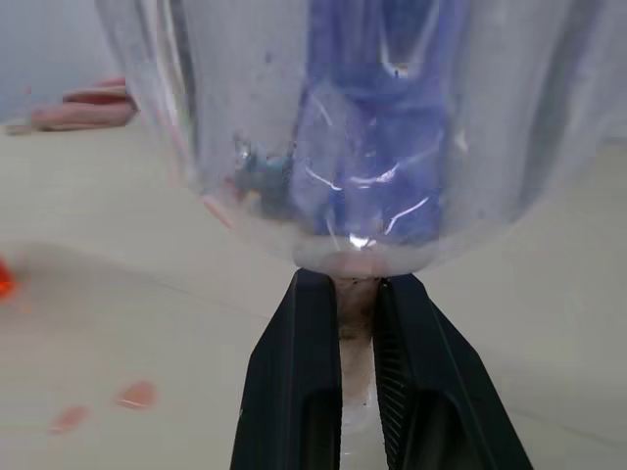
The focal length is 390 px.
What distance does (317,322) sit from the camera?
2.62 inches

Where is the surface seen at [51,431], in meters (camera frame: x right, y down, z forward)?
(-0.116, 0.087, 0.172)

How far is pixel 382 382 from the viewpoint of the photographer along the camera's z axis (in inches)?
2.86

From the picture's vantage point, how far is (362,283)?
0.253 ft

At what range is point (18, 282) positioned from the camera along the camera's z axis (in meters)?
0.265

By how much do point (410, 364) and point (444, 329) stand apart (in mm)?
11

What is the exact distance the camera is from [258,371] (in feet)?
0.204

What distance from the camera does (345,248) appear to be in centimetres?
7.6

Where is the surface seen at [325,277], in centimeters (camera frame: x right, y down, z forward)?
(0.3, 0.8, 7.7)

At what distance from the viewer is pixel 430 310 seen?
7.1 centimetres

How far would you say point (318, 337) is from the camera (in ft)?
0.211

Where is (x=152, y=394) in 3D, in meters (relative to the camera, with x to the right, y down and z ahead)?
(-0.076, 0.076, 0.186)

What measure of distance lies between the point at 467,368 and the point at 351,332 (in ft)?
0.087

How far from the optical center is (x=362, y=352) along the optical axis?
87mm
